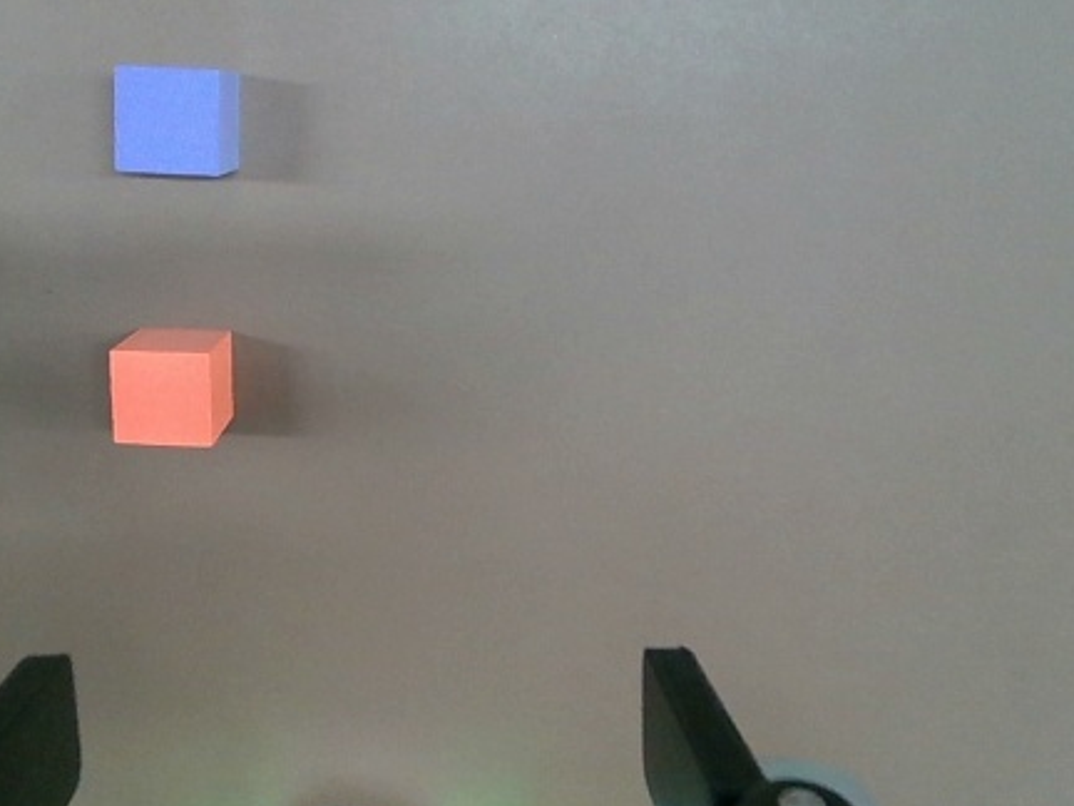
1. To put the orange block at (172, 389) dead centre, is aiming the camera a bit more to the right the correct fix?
No.
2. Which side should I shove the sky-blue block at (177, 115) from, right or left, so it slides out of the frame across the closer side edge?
Right.
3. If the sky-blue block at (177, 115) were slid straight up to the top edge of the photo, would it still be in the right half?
No.
